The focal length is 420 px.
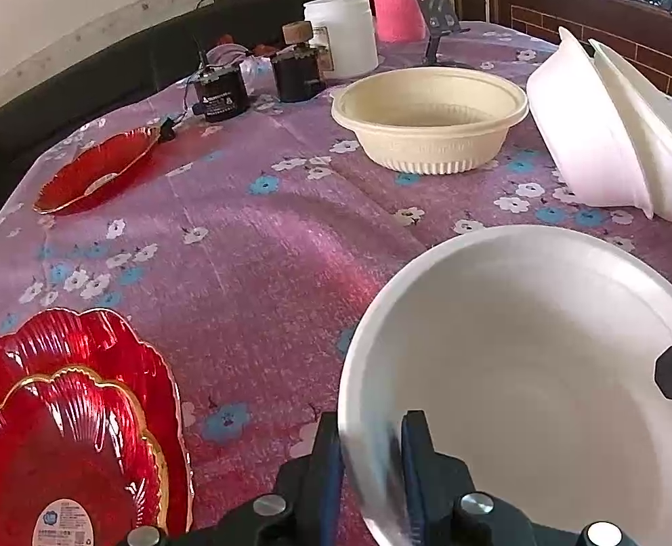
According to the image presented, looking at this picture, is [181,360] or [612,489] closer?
[612,489]

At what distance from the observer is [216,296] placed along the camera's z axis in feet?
0.77

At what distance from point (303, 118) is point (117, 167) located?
226 mm

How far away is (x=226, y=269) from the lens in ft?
0.82

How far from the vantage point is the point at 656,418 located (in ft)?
0.37

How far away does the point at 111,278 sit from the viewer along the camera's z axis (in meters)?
0.27

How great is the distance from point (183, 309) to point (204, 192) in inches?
4.93

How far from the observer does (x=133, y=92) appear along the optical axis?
1.29 metres

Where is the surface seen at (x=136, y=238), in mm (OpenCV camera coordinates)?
(-155, -29, 298)

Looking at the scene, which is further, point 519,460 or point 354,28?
point 354,28

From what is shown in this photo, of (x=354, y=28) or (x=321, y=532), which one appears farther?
(x=354, y=28)

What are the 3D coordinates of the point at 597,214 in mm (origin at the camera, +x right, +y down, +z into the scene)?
(169, -43, 232)

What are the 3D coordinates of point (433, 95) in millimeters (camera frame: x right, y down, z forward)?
(83, -160, 340)

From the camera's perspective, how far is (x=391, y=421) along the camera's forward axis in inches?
4.72

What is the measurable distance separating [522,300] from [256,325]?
0.13 m

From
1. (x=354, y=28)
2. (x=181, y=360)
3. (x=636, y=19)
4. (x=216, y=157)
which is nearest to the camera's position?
(x=181, y=360)

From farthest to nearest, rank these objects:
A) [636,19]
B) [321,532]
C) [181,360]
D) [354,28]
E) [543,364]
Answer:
[636,19]
[354,28]
[181,360]
[543,364]
[321,532]

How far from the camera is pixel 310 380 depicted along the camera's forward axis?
18.1 centimetres

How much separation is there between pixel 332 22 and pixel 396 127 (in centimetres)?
29.6

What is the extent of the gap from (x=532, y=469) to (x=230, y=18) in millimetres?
1608

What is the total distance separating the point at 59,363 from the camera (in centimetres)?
17.4

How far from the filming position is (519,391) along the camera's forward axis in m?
0.14

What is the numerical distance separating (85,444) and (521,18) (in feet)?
5.20
